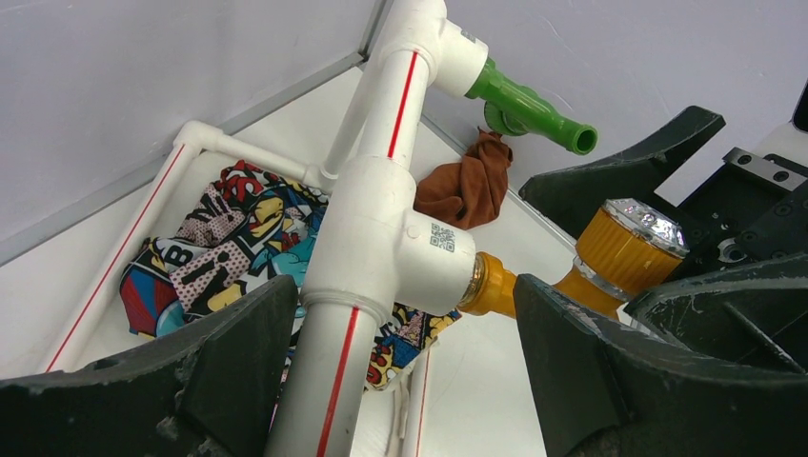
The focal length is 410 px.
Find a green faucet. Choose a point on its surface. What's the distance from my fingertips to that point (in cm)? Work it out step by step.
Where the fingertips would meet: pixel (405, 281), depth ≈ 14.9 cm
Green faucet: pixel (520, 114), depth ≈ 26.3 cm
Forward = object depth − fingertip depth = 26.3 − 14.9 = 11.4 cm
Right of the fingertips ≈ 7.2 cm
Down from the fingertips ≈ -9.2 cm
Straight-line distance = √(forward² + right² + down²) = √(11.4² + 7.2² + (-9.2)²) = 16.3 cm
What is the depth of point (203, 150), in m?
0.559
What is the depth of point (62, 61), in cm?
36.6
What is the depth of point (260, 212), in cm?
50.5
